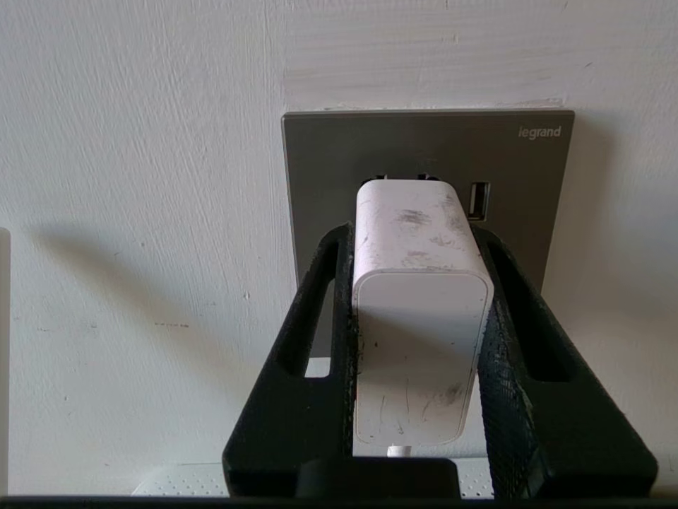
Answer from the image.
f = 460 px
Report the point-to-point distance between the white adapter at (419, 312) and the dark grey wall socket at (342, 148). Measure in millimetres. The distance of the white adapter at (419, 312) from the dark grey wall socket at (342, 148) is about 69 millimeters.
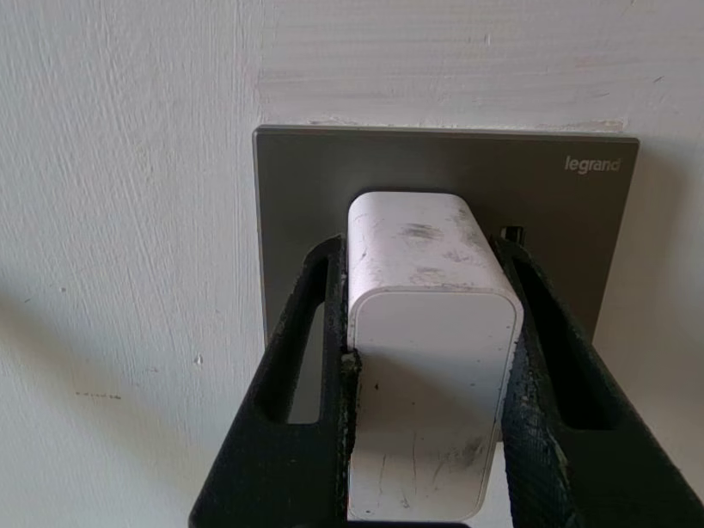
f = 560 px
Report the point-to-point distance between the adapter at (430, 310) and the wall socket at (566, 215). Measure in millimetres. The distance of the adapter at (430, 310) from the wall socket at (566, 215) is about 62 millimeters.
